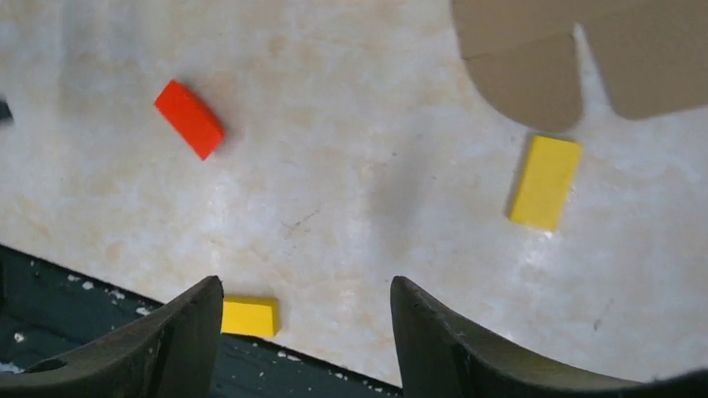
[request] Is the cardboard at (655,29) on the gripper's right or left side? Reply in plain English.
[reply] With respect to the fingers, the cardboard at (655,29) is located on the right.
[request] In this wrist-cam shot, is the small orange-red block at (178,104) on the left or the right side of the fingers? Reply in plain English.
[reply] To line up with the small orange-red block at (178,104), the gripper must shift left.
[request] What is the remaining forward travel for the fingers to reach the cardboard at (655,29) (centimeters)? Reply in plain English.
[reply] Measured along the approach axis, the fingertips are short of the cardboard at (655,29) by 13.4 cm.
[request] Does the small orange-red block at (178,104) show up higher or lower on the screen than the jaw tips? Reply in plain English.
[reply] The small orange-red block at (178,104) is higher in the picture.
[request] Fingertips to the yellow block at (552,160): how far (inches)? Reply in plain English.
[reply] Measured at the fingertips, my distance to the yellow block at (552,160) is 6.6 in.
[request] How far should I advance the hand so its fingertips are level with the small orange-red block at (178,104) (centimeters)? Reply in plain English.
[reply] Projected onto the approach axis, the distance from the fingertips to the small orange-red block at (178,104) comes to 16.7 cm.
